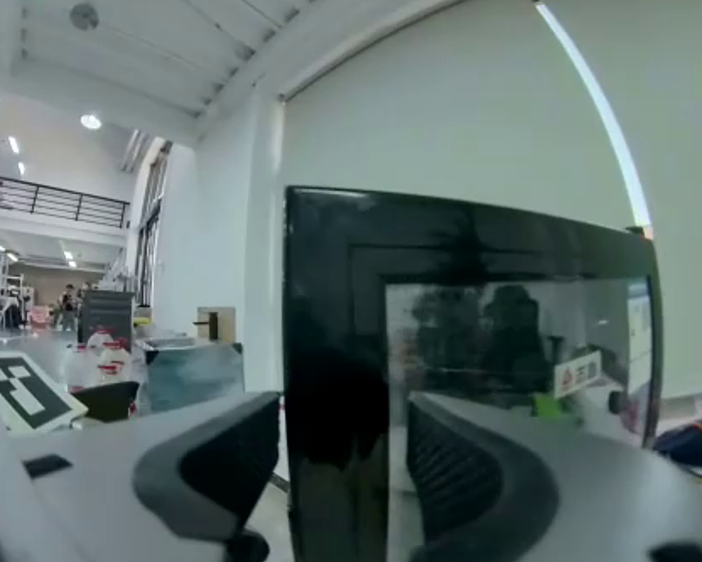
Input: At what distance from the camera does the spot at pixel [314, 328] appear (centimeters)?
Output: 9.4 cm
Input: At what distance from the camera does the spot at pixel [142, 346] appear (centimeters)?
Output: 100.1 cm
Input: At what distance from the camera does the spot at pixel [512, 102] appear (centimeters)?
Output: 78.4 cm
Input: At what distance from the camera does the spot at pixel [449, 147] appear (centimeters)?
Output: 94.3 cm
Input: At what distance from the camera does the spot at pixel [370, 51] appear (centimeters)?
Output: 120.8 cm
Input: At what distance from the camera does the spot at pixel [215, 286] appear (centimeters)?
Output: 161.8 cm
